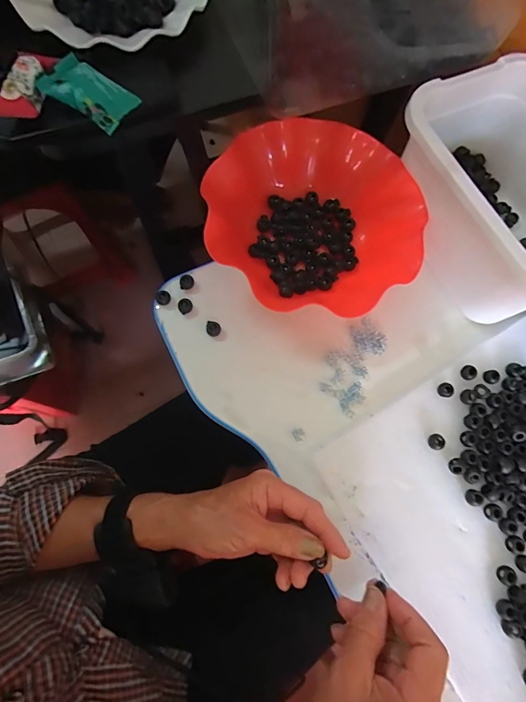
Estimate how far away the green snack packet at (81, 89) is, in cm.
31.2
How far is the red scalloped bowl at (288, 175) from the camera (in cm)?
39.6
